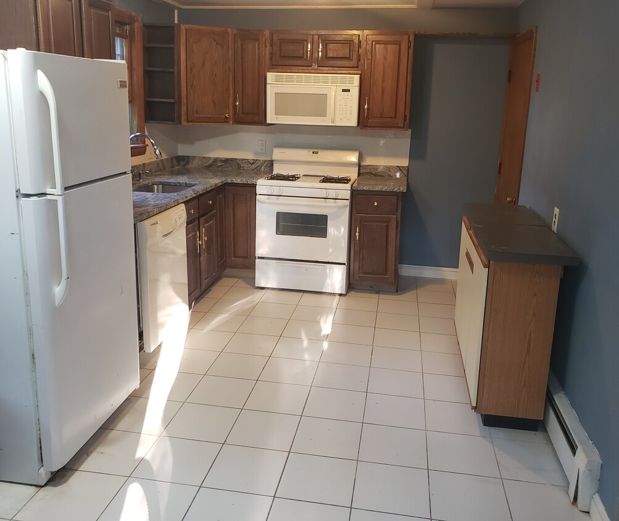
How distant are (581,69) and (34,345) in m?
2.61

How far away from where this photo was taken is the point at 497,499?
7.16 feet

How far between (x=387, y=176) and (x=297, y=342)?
6.26 ft

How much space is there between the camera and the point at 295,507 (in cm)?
212

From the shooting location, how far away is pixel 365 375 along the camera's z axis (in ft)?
10.5

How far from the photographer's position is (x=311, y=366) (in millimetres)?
3268

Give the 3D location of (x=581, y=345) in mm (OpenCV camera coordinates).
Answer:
(1113, 350, 2328)

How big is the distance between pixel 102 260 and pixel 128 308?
0.35 meters

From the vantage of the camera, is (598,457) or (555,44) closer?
(598,457)

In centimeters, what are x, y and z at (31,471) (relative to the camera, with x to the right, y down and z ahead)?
(-107, 81, 219)

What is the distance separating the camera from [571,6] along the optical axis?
2.86 metres

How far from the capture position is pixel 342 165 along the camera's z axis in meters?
4.83

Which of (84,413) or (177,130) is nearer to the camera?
(84,413)

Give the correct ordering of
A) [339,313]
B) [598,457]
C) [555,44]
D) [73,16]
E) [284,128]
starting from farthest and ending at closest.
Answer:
[284,128]
[339,313]
[555,44]
[73,16]
[598,457]

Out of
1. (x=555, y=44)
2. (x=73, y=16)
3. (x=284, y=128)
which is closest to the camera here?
(x=73, y=16)

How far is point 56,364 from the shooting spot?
2119 mm

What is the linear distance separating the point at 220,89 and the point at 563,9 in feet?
8.41

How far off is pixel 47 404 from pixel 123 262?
0.71 meters

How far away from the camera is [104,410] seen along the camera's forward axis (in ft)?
8.27

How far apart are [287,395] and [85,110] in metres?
1.66

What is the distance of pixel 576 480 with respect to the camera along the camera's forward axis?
214 centimetres

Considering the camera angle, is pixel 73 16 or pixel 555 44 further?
pixel 555 44

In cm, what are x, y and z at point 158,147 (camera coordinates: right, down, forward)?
(-127, -96, 480)
